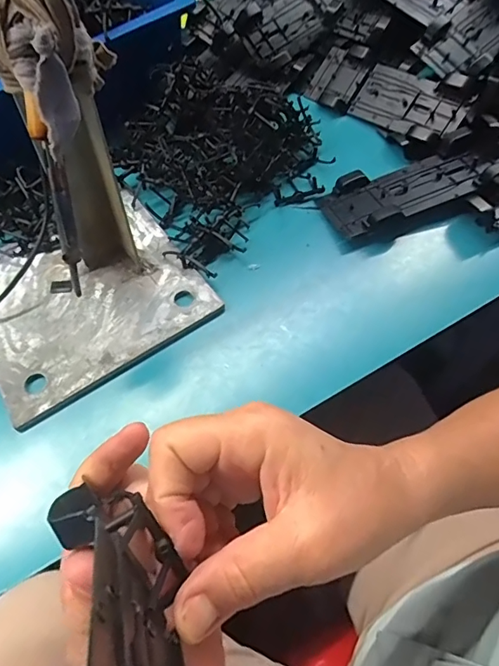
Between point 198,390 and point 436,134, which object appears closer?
point 198,390

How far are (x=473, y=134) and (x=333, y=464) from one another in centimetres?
44.4

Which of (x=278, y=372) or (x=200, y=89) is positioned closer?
(x=278, y=372)

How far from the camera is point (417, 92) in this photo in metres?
0.545

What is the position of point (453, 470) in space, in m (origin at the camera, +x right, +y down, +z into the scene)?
(0.102, 0.068, 0.248)

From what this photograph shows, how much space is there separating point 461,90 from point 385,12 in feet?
0.548

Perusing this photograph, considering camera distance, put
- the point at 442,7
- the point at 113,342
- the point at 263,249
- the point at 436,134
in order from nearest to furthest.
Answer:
the point at 113,342
the point at 263,249
the point at 436,134
the point at 442,7

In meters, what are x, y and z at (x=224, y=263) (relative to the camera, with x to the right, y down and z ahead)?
(-0.024, -0.069, 0.462)

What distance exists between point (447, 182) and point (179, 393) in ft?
1.152

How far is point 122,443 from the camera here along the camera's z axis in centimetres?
23.3

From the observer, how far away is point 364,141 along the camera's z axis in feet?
1.785

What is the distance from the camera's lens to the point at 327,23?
0.585 metres

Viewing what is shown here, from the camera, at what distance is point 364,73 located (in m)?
0.560

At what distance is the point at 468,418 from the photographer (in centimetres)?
29.7

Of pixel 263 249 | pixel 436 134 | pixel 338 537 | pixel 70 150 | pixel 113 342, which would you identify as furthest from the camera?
pixel 436 134

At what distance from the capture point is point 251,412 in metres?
0.213

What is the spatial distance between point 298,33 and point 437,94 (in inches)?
7.97

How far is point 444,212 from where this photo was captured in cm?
47.4

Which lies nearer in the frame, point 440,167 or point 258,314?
point 258,314

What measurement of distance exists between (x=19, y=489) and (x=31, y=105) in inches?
10.63

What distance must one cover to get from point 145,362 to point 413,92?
1.461ft

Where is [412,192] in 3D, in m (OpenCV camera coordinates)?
(0.170, -0.147, 0.489)

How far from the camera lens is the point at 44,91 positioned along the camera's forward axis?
0.258 m
